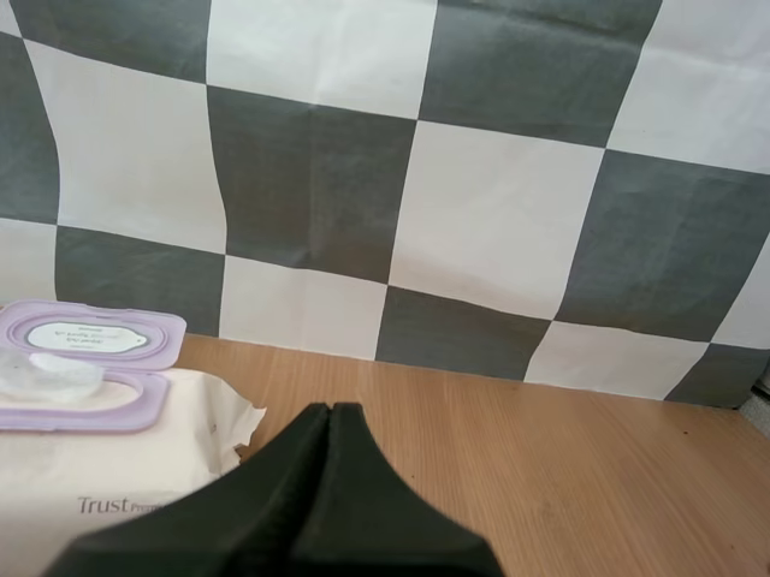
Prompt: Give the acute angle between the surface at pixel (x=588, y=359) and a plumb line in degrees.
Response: 13

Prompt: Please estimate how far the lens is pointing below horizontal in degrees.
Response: 23

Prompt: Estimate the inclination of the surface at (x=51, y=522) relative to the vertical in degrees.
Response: 55

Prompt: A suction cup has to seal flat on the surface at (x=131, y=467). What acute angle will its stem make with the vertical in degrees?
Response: 12

